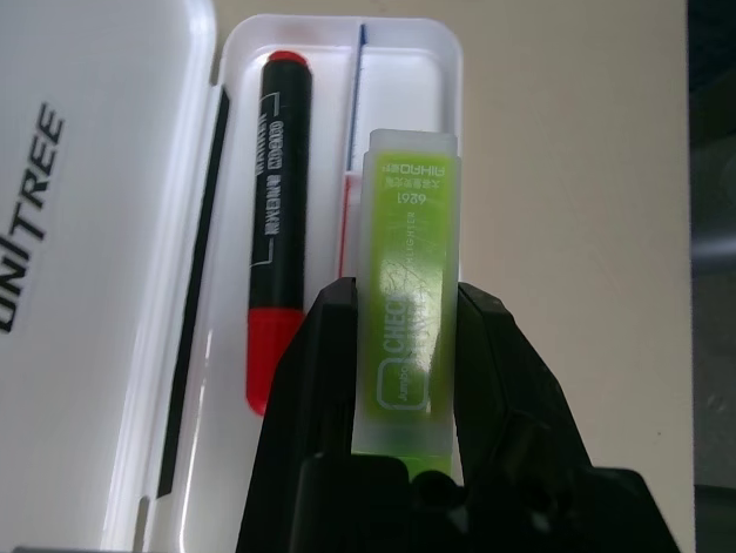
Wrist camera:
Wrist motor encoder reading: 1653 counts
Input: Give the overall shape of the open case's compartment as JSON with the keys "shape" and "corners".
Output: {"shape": "long rectangle", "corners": "rounded"}
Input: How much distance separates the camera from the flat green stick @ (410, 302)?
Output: I'd say 0.11 m.
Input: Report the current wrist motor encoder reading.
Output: 1653 counts
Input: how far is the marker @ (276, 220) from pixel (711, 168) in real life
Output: ~0.32 m
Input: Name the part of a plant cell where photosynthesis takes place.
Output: The chloroplast
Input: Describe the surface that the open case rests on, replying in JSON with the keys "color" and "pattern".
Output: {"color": "beige", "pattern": "plain"}
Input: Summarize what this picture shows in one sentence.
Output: A black gripper holds a flat green highlighter over an open white case that contains a black marker with a red cap.
